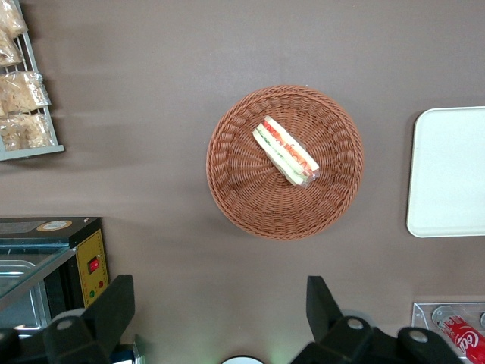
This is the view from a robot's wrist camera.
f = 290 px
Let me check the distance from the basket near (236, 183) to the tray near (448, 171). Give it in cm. 43.2 centimetres
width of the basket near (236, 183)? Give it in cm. 29.0 centimetres
